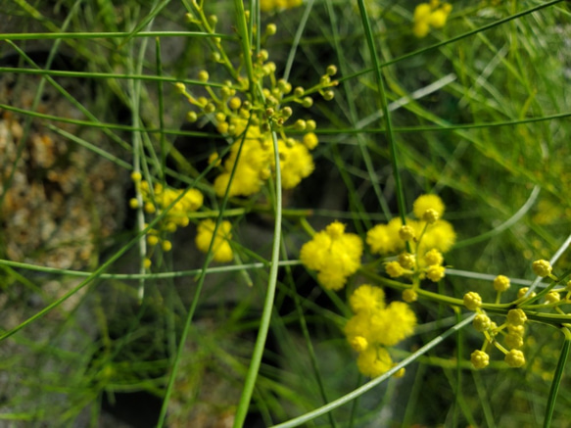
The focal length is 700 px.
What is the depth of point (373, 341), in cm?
16.1
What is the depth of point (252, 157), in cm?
16.6
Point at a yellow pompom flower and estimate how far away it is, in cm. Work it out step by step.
Position in the image: (333, 255)
Edges: (324, 286), (342, 223)
Apparent size = √((342 - 324)² + (286 - 223)²) = 66 px
Real size ≈ 1.6 cm
Depth = focal length · real size / apparent size = 700 · 1.6 / 66 = 17.0 cm
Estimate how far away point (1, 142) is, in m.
0.223
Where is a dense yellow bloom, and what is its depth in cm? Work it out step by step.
Position in the image: (261, 161)
Edges: (215, 178), (314, 146)
Apparent size = √((314 - 215)² + (178 - 146)²) = 104 px
Real size ≈ 2.6 cm
Depth = focal length · real size / apparent size = 700 · 2.6 / 104 = 17.5 cm
